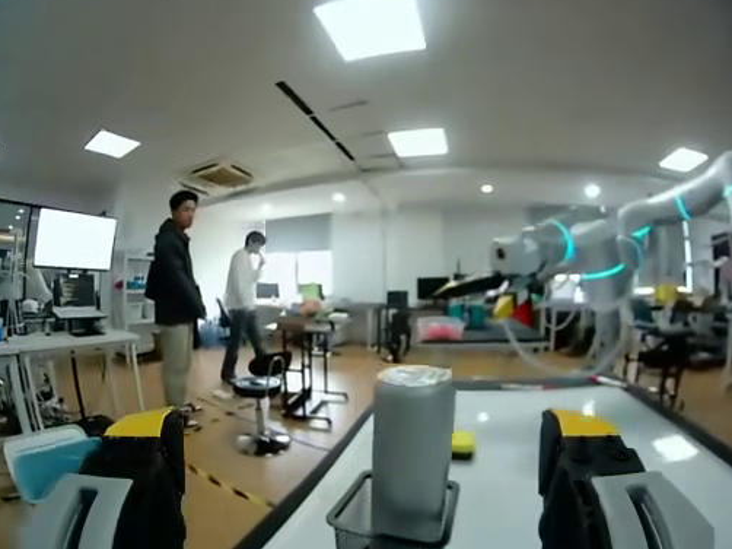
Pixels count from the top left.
Estimate the distance between the camera and the spot at (x=357, y=406).
Answer: Approx. 8.4 ft
Estimate how far from the lens the probe at (x=411, y=438) is.
Answer: Approx. 0.5 ft
As seen in the photo, which lies farther from the camera: the spot at (x=438, y=186) or the spot at (x=304, y=246)?
Answer: The spot at (x=304, y=246)
Compute the depth of the spot at (x=343, y=156) in camera coordinates.
Answer: Approx. 12.0 ft
